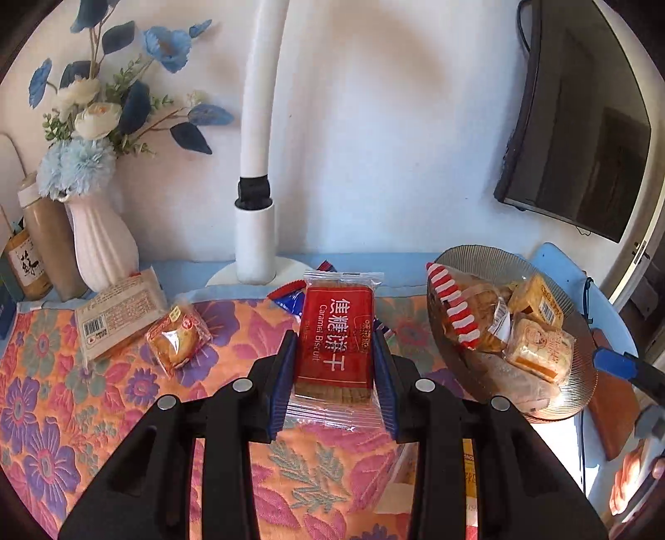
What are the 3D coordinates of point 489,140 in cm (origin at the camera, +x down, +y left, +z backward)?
(-18.8, -21.7, -27.1)

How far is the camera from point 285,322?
258 mm

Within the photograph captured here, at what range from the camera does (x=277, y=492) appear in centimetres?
14.9

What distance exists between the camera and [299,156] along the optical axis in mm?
295

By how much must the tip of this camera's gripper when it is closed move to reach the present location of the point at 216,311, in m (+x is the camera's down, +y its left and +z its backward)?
(0.003, 0.123, -0.120)

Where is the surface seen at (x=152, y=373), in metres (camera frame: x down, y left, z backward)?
(0.098, 0.182, -0.199)

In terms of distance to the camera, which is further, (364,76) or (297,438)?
(364,76)

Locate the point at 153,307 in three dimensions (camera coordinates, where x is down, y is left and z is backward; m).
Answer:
(0.034, 0.194, -0.227)

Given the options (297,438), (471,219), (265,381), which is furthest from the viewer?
(471,219)

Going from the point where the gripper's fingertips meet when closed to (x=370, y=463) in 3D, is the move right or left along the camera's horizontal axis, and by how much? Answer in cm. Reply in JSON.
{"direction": "right", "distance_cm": 3.3}

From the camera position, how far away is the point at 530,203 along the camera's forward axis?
0.978 ft

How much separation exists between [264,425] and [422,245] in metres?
0.39

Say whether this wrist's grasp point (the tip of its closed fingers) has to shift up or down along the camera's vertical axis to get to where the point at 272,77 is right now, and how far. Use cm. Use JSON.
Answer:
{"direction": "up", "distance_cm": 20.4}

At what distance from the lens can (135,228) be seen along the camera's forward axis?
0.964 feet

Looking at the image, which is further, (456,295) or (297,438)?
(456,295)

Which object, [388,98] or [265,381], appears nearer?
[265,381]

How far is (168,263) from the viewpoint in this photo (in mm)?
334

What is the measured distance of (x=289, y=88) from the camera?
234 millimetres

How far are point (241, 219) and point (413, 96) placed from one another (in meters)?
0.25

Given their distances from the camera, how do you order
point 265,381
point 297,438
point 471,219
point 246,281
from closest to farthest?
point 265,381, point 297,438, point 246,281, point 471,219

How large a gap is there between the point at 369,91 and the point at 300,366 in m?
0.31

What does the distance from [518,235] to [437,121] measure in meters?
0.33

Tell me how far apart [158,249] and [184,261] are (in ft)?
0.16

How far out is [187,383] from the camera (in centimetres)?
20.0

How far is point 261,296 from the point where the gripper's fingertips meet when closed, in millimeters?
167

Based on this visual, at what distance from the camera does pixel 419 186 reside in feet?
1.09

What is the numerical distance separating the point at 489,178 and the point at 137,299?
49.8cm
